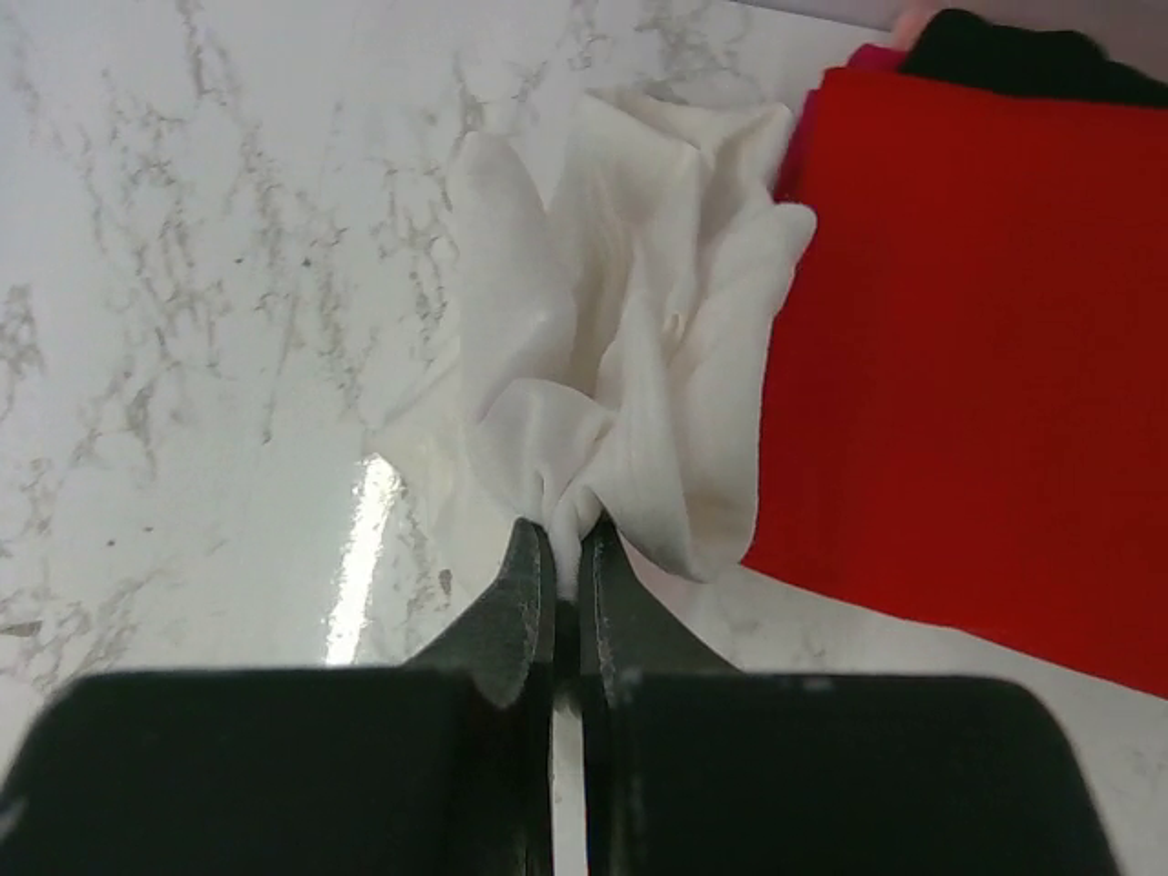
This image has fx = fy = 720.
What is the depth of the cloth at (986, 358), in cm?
26.7
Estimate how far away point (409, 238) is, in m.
0.368
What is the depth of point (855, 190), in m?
0.261
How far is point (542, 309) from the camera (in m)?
0.153
